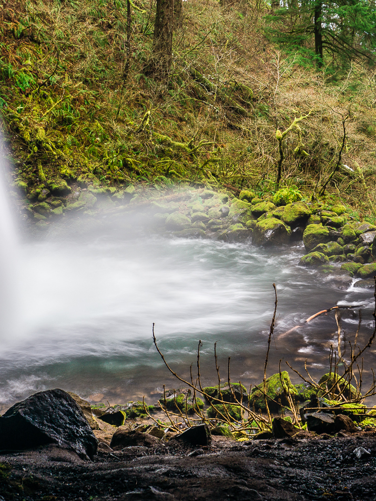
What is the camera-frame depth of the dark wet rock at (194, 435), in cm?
377.9
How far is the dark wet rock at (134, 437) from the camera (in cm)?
392.0
